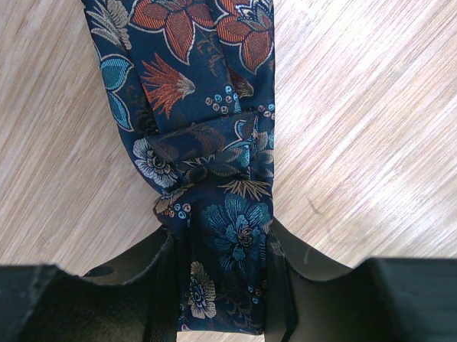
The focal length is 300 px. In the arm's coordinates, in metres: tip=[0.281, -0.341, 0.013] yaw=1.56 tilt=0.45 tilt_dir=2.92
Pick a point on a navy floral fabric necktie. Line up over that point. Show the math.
Navy floral fabric necktie: pixel (185, 50)
Spot straight below the gripper: (222, 207)
Offset right in the image: about -0.014 m
Offset up in the image: about 0.074 m
Image right, in the arm's axes = (cos(yaw), sin(yaw)) = (cos(1.56), sin(1.56)) = (0.011, 1.000)
Image up, in the arm's axes = (-sin(yaw), cos(yaw)) = (-1.000, 0.011)
Move = offset right * image right + offset up * image up = -0.014 * (0.011, 1.000) + 0.074 * (-1.000, 0.011) = (-0.074, -0.013) m
Goal = tip + move = (0.281, -0.341) + (-0.074, -0.013) = (0.207, -0.354) m
Length of the move = sqrt((-0.074)^2 + (-0.013)^2) = 0.075 m
Already lined up (within 0.02 m)? 0.075 >= 0.02, so no
